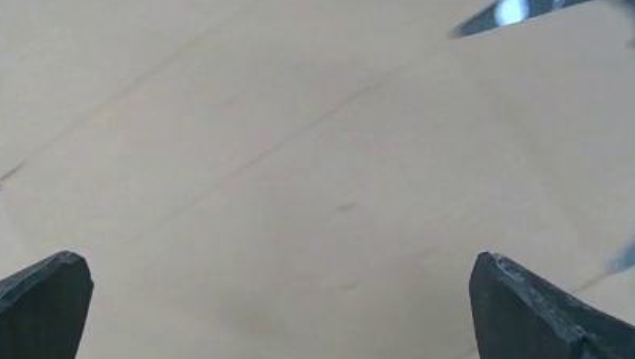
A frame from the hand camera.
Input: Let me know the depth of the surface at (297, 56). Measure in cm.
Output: Its depth is about 24.3 cm.
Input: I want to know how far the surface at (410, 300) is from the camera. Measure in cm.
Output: About 22.9 cm from the camera.
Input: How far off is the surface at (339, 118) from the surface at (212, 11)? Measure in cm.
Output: Around 6.2 cm.
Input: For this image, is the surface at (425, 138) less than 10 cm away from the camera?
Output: nope
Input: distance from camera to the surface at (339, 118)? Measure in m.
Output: Close to 0.238 m.
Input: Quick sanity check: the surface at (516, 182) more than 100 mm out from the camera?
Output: yep
